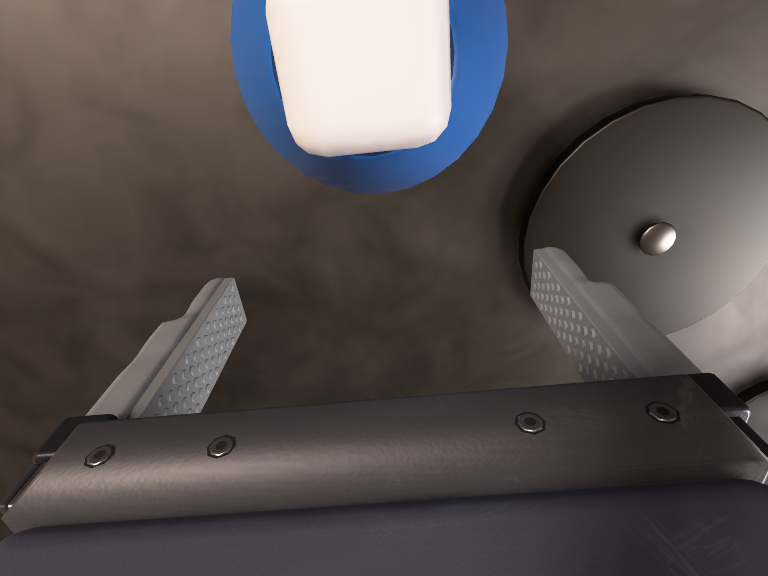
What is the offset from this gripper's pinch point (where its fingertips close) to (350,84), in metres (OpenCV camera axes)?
(-0.005, -0.030, -0.099)

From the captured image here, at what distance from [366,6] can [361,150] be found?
0.067ft

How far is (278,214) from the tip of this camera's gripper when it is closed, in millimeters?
98

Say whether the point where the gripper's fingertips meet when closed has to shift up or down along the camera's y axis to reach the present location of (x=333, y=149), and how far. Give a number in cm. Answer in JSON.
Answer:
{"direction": "up", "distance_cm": 2.2}

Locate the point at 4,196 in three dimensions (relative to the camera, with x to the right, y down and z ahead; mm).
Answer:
(-201, -49, 228)

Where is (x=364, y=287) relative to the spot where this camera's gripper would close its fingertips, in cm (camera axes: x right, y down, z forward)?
(-1.2, 0.0, 9.1)

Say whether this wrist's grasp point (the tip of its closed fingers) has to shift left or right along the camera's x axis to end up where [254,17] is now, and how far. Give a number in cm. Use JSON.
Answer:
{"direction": "left", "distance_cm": 2.9}

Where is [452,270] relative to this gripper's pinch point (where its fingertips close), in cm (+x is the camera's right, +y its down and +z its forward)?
(4.0, -0.9, 8.6)

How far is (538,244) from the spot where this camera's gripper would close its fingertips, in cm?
11.0

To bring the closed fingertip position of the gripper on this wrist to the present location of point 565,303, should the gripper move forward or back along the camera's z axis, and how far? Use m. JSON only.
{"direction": "back", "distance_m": 0.035}

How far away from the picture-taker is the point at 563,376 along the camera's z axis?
289 mm

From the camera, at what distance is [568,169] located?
212 millimetres

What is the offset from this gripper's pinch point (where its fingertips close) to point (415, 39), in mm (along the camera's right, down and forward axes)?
(4, -35, -102)

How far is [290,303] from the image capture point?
0.854 ft

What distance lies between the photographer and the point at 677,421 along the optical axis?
0.066m

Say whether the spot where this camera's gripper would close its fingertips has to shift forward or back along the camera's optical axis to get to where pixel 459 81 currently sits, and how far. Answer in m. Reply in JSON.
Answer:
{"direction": "back", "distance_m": 0.068}

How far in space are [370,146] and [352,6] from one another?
2.0cm

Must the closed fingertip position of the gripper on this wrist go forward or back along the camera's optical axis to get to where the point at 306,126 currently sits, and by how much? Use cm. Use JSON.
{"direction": "back", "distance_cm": 9.5}

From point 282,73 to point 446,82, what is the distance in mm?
26

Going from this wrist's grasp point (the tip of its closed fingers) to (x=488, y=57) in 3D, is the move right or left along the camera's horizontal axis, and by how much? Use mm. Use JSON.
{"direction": "right", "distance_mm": 25}
